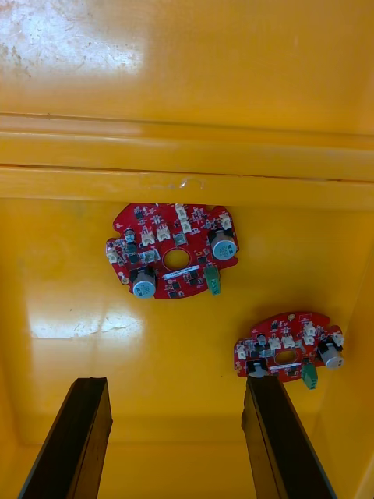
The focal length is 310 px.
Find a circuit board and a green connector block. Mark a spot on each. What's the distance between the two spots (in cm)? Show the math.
Circuit board: pixel (284, 347), depth ≈ 24.9 cm
Green connector block: pixel (309, 375), depth ≈ 26.8 cm
Gap across the image ≈ 4.3 cm
Depth gap = 26.8 − 24.9 = 1.9 cm
Distance = √(gap across the image² + depth gap²) = √(4.3² + 1.9²) = 4.7 cm
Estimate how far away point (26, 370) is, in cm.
27.1
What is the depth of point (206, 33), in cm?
17.8
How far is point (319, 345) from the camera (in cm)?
25.7
